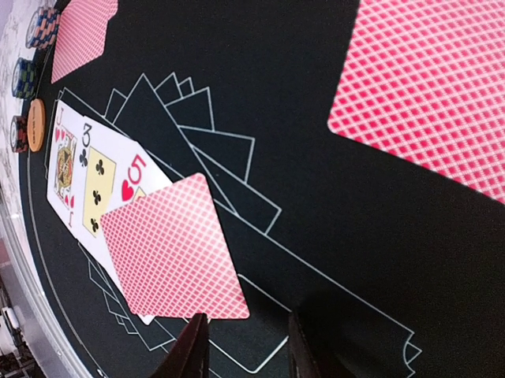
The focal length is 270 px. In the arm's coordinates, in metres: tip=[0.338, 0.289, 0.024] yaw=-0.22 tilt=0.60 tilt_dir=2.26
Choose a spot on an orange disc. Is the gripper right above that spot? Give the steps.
Orange disc: pixel (35, 127)
Going straight down, the gripper lands at: (259, 313)
Error right in the image ≈ -0.219 m
Error up in the image ≈ 0.099 m
Image right, in the arm's axes = (cos(yaw), sin(yaw)) = (cos(-0.22), sin(-0.22)) = (0.976, -0.218)
Image up, in the arm's axes = (-sin(yaw), cos(yaw)) = (0.218, 0.976)
Move = error right * image right + error up * image up = -0.219 * (0.976, -0.218) + 0.099 * (0.218, 0.976) = (-0.192, 0.144) m
New position = tip + move = (0.338, 0.289) + (-0.192, 0.144) = (0.146, 0.433) m
Distance to move = sqrt((-0.192)^2 + 0.144^2) = 0.240 m
Lined up (within 0.02 m)? 0.240 >= 0.02, so no
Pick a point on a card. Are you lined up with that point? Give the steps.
Card: pixel (167, 246)
Going straight down, the gripper lands at: (259, 313)
Error right in the image ≈ -0.047 m
Error up in the image ≈ 0.022 m
Image right, in the arm's axes = (cos(yaw), sin(yaw)) = (cos(-0.22), sin(-0.22)) = (0.976, -0.218)
Image up, in the arm's axes = (-sin(yaw), cos(yaw)) = (0.218, 0.976)
Move = error right * image right + error up * image up = -0.047 * (0.976, -0.218) + 0.022 * (0.218, 0.976) = (-0.041, 0.032) m
New position = tip + move = (0.338, 0.289) + (-0.041, 0.032) = (0.297, 0.321) m
Distance to move = sqrt((-0.041)^2 + 0.032^2) = 0.052 m
Lined up (within 0.02 m)? 0.052 >= 0.02, so no
